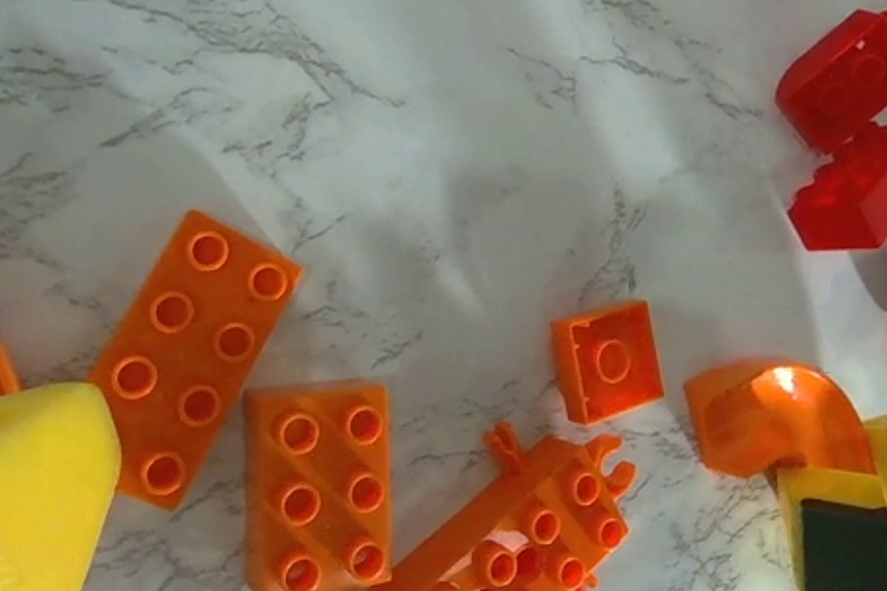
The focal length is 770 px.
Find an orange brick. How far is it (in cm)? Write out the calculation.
Location: (183, 351)
Endpoints: (120, 328), (238, 393)
Size in pixels = √((238 - 120)² + (393 - 328)²) = 135 px
True size ≈ 3.1 cm
Distance = focal length × true size / size in pixels = 770 × 3.1 / 135 = 17.7 cm
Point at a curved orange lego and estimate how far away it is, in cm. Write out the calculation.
Location: (764, 413)
Endpoints: (778, 360), (781, 464)
Size in pixels = √((781 - 778)² + (464 - 360)²) = 104 px
True size ≈ 3.6 cm
Distance = focal length × true size / size in pixels = 770 × 3.6 / 104 = 26.7 cm
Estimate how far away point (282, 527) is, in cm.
17.6
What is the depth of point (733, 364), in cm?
26.9
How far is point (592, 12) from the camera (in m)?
0.261
